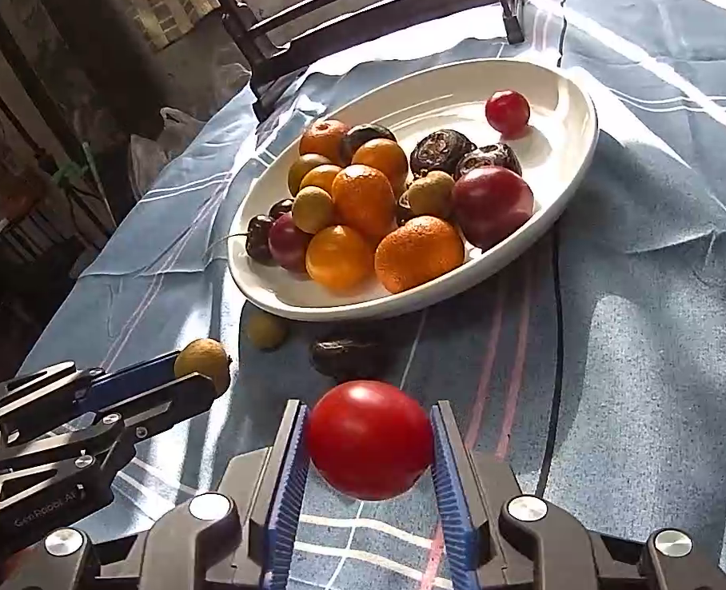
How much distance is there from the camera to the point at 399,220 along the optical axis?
0.928 feet

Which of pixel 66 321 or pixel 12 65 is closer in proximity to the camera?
pixel 66 321

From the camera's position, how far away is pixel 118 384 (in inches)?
8.38

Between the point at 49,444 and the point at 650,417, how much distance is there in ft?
0.726

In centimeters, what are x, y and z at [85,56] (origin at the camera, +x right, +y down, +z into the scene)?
(-100.1, -85.3, 141.3)

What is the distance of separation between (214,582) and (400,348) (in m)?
0.184

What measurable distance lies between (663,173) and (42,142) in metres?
2.376

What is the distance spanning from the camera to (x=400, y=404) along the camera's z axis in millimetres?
118

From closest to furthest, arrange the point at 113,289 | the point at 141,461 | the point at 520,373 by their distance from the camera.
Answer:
the point at 520,373, the point at 141,461, the point at 113,289

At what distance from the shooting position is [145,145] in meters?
1.319

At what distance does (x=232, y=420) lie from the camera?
26.8 centimetres

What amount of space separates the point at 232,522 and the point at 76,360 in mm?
422

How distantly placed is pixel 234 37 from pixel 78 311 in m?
0.408

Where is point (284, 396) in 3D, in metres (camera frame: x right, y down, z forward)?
(-0.043, 0.055, 0.261)

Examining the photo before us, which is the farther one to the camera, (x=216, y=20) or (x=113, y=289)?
(x=216, y=20)

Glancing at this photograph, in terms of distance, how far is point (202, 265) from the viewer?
1.342 feet

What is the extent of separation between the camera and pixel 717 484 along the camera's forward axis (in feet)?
0.415

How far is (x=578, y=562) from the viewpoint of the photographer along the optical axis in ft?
0.211

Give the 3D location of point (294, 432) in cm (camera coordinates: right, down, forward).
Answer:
(-1.6, 3.2, 11.0)

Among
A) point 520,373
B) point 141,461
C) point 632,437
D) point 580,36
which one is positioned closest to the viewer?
point 632,437

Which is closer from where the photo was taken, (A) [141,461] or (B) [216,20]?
(A) [141,461]

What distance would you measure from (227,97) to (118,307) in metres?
1.065

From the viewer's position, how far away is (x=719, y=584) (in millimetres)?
53
